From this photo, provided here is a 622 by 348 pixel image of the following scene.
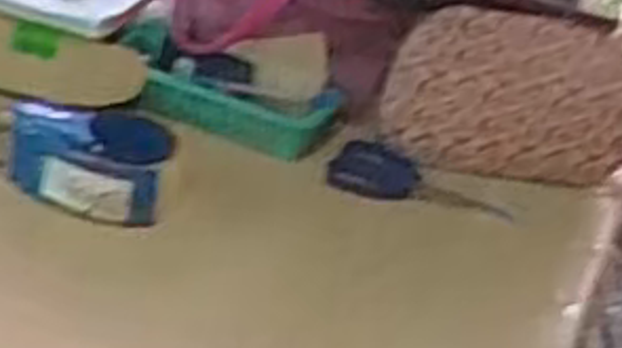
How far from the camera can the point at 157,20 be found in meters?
1.386

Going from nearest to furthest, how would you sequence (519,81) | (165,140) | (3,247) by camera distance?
1. (3,247)
2. (165,140)
3. (519,81)

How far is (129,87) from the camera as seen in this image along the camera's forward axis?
132.1cm

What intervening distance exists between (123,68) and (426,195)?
1.097 ft

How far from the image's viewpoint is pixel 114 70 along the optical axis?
130.7 centimetres

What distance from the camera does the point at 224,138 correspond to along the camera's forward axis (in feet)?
4.127

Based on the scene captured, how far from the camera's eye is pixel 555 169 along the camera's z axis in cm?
129.7

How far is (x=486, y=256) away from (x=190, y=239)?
285 millimetres

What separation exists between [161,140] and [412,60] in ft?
0.930

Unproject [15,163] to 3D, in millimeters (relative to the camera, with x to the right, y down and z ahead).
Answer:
(-257, -9, 1107)

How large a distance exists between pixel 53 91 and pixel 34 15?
81 mm

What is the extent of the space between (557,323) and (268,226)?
26.7 cm

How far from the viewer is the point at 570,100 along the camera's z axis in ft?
4.193

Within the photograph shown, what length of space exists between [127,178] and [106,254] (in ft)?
0.220

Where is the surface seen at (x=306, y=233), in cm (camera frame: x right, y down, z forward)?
(-0.4, 5.4, 118.4)

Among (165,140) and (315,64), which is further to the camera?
(315,64)

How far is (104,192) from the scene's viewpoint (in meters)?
1.090

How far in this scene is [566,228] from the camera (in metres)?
1.265

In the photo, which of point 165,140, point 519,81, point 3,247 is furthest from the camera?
point 519,81

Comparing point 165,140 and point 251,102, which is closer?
point 165,140

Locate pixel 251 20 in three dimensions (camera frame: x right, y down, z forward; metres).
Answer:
(-0.060, -0.156, 1.299)

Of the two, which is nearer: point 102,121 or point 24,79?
point 102,121

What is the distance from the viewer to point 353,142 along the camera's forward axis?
1281mm
